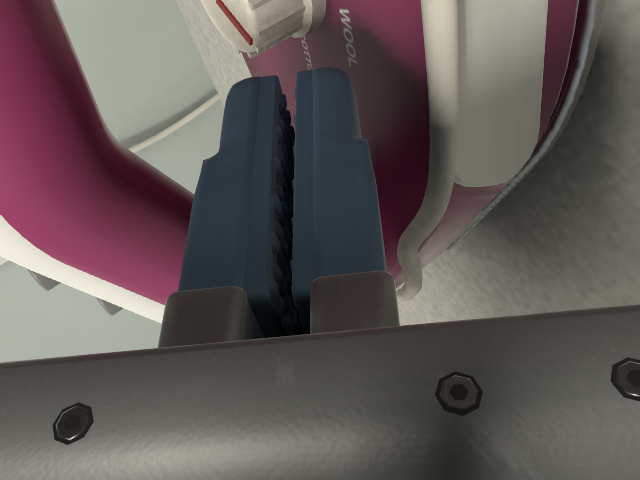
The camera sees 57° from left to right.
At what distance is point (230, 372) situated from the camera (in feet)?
0.223

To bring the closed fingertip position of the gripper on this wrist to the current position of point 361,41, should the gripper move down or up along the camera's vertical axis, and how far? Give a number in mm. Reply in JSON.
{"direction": "up", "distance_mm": 25}

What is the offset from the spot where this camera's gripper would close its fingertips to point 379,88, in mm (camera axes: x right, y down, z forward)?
(18, -15, 12)

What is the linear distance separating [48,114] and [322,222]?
63 mm

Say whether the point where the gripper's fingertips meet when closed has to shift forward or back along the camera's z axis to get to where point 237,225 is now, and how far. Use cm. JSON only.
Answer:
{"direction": "back", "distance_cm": 3.9}

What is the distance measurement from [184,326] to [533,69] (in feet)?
0.319

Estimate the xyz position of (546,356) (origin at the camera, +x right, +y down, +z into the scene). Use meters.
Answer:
(0.024, 0.012, 0.063)

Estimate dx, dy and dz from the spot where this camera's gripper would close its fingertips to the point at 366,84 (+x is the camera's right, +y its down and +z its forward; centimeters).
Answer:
(1.5, -1.7, 1.6)

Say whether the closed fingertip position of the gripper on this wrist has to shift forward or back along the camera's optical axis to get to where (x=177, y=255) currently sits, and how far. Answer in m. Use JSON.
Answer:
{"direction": "forward", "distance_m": 0.023}

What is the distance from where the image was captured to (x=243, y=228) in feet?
0.295

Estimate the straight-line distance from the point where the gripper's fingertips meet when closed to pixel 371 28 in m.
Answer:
0.029

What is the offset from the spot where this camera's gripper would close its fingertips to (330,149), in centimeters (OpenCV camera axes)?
(0.5, 0.6, -3.2)

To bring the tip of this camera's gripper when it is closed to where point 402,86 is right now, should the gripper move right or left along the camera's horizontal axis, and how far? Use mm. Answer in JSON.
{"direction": "right", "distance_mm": 22}

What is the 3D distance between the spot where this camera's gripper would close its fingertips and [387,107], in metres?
0.027

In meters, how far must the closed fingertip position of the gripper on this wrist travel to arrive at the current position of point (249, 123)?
0.026

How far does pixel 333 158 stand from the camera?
0.317ft

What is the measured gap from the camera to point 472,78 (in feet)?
0.394

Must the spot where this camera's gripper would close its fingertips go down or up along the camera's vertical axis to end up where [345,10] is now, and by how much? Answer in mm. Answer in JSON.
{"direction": "up", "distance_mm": 31}

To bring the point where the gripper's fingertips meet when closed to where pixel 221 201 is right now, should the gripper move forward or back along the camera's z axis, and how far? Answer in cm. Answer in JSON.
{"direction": "back", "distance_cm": 3.5}
